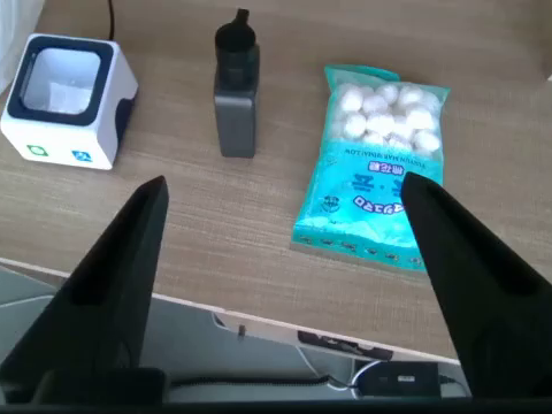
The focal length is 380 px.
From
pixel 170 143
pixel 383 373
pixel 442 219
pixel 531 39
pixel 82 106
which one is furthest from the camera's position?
pixel 383 373

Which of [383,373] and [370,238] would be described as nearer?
[370,238]

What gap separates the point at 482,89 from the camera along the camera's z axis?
0.459 metres

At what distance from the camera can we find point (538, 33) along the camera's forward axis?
50.0cm

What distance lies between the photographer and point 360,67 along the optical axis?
42.3cm

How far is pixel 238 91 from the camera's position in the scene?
0.307 meters

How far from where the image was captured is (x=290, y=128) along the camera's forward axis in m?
0.419

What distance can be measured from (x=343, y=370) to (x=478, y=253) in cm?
108.4

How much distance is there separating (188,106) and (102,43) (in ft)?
0.346

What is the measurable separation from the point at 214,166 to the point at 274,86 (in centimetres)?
12.3

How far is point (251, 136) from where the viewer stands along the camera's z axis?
13.94 inches

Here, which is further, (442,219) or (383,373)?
(383,373)

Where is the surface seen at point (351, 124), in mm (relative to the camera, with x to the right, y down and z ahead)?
(75, -82, 382)

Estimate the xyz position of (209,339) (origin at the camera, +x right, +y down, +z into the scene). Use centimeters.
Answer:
(-19.3, 38.7, 108.0)

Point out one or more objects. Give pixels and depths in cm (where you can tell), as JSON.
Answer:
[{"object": "black pump cap", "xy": [236, 40], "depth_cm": 28.3}, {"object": "blue-rimmed window", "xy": [67, 85]}]

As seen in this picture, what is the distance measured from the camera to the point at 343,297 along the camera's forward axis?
357 mm

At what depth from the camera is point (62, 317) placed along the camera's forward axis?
0.072 metres

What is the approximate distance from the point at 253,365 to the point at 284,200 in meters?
0.820
